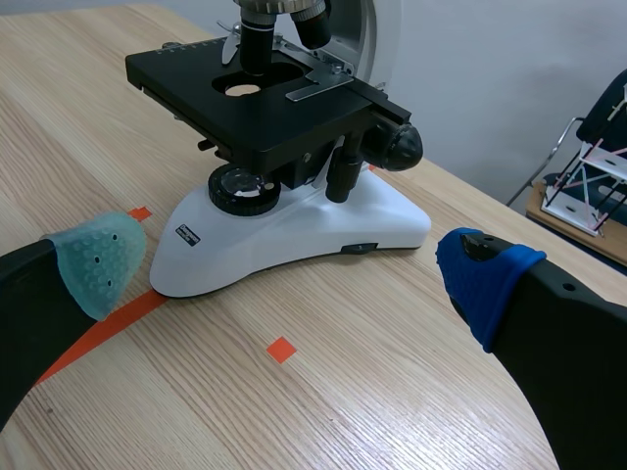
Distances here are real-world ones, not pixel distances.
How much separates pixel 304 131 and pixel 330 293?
7.79 inches

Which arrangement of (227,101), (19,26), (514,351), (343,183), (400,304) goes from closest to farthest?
(514,351) < (227,101) < (343,183) < (400,304) < (19,26)

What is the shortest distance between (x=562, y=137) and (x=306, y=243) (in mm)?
1102

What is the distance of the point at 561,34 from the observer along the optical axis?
114.4 centimetres

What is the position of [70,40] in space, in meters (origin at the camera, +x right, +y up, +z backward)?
(-0.422, 0.325, -0.639)

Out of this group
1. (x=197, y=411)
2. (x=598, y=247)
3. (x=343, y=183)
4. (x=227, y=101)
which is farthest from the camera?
(x=598, y=247)

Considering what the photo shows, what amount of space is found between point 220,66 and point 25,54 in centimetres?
51.4

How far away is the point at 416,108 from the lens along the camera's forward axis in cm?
130.5

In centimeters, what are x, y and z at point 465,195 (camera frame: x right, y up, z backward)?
(21.4, 5.5, -56.0)

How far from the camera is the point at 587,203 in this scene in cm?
115.0

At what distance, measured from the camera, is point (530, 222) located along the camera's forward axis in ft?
1.792

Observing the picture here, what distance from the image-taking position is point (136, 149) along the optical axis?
1.587 feet

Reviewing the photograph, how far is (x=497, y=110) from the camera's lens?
4.320 feet

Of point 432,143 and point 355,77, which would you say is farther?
point 432,143

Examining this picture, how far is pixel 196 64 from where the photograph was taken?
0.895 ft

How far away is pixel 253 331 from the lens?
1.130 feet

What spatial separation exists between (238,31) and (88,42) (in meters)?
0.517

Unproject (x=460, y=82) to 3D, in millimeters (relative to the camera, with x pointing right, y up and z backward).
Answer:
(461, 492, -1245)

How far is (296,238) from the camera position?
14.38 inches

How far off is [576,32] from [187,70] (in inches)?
52.22

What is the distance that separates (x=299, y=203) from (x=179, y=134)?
26.1 centimetres

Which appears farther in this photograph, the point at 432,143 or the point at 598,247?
the point at 432,143

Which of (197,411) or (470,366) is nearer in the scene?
(197,411)
